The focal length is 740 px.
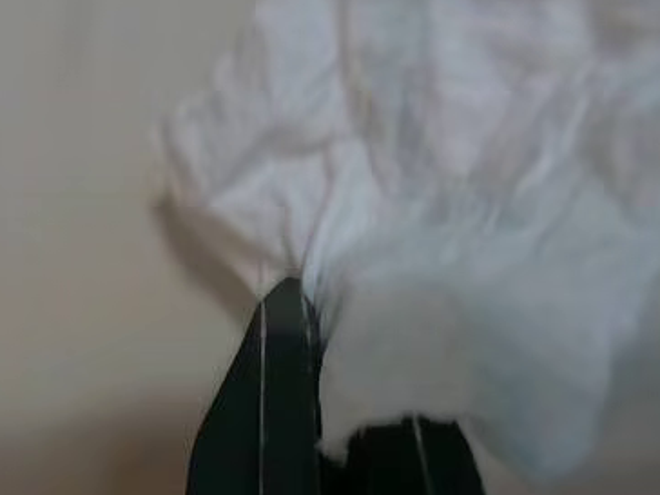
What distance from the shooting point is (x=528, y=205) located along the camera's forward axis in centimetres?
11.3

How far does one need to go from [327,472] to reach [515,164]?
0.195 feet

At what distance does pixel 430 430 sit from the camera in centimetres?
7.7

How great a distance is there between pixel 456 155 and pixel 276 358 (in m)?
0.050

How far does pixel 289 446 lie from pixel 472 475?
1.8 centimetres

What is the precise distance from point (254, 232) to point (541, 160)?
0.045 m

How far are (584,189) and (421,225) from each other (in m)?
0.026

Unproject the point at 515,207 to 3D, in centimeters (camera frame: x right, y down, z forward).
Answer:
(2.7, -0.6, 11.3)

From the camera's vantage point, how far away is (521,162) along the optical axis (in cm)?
11.6

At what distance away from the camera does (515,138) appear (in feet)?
0.387

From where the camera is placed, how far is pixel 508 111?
0.394ft

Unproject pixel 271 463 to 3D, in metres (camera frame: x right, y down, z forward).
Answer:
(-0.006, 0.020, 0.072)

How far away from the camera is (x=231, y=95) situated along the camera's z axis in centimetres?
12.4

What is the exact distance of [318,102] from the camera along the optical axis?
12.0cm

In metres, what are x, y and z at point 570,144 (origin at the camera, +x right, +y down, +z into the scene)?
(0.037, -0.016, 0.118)

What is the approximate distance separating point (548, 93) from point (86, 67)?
131 mm

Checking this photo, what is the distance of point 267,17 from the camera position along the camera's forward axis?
126 mm

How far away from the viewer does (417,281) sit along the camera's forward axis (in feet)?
0.326
